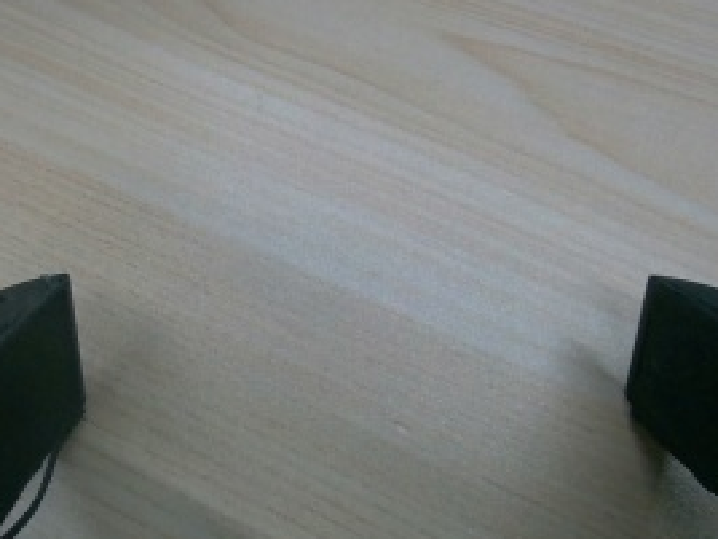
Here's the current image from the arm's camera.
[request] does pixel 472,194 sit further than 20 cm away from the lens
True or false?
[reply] False
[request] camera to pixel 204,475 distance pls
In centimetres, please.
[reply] Approx. 9.3 cm
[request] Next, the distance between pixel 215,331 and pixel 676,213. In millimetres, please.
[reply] Approx. 94 mm
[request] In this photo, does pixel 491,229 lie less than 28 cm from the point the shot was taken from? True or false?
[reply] True
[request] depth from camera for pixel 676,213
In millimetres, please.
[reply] Approx. 123 mm
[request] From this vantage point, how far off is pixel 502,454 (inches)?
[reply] Approx. 3.9 in
